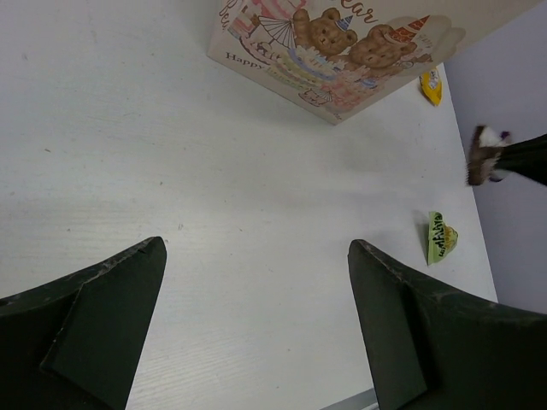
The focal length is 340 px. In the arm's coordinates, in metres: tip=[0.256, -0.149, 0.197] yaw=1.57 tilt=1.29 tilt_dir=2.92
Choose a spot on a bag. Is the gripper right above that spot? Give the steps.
Bag: at (333, 50)
Going straight down, the gripper lands at: (136, 282)
Offset right in the picture ≈ 0.131 m
Offset up in the picture ≈ 0.229 m
Picture right, in the arm's axes = (cos(yaw), sin(yaw)) = (cos(1.57), sin(1.57)) = (0.001, 1.000)
Picture up, in the arm's axes = (-sin(yaw), cos(yaw)) = (-1.000, 0.001)
Move = offset right * picture right + offset up * picture up = 0.131 * (0.001, 1.000) + 0.229 * (-1.000, 0.001) = (-0.229, 0.131) m
Target = tip + move = (0.256, -0.149) + (-0.229, 0.131) = (0.027, -0.018) m
Distance to move = sqrt((-0.229)^2 + 0.131^2) = 0.264 m
Lined up (within 0.02 m)? 0.264 >= 0.02, so no
